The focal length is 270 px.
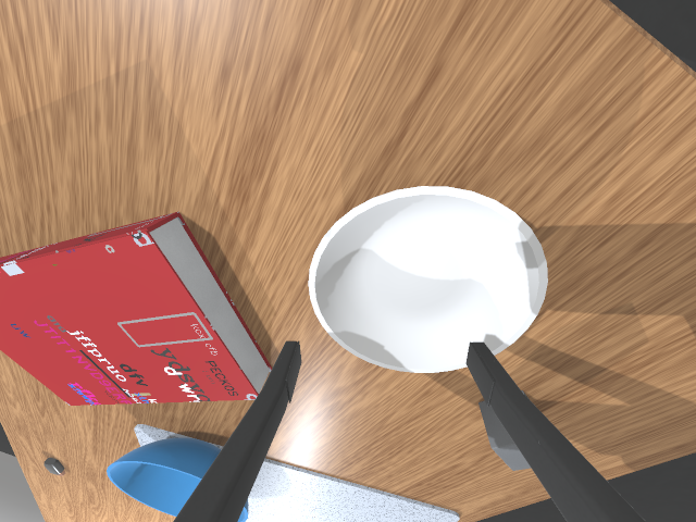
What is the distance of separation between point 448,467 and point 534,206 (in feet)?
0.756

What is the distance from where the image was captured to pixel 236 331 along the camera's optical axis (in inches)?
6.54

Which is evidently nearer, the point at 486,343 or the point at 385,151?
the point at 385,151

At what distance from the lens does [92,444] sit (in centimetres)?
31.7

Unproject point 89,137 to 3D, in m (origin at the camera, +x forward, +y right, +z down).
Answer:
(0.123, -0.119, -0.057)

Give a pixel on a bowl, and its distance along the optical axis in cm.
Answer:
(427,278), 13.2 cm

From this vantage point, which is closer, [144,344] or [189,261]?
[189,261]

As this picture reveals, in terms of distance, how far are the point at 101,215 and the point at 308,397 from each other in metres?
0.175

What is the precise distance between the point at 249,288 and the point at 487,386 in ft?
0.416

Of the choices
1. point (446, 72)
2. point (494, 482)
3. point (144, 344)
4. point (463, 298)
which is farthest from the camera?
point (494, 482)

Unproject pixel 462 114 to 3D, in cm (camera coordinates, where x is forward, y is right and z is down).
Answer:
(9.9, 4.2, -5.4)

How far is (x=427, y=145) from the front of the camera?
0.105 meters

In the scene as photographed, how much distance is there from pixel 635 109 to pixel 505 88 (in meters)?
0.044

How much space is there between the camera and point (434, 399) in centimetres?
18.5

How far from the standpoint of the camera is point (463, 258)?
0.123 m

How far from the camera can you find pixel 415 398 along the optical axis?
0.187 meters

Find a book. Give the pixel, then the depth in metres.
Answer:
(127, 319), 0.152 metres

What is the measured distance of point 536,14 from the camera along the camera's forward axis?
0.083 m

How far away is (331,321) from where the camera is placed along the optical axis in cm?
13.5

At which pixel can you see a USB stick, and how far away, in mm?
[54,467], 359 mm
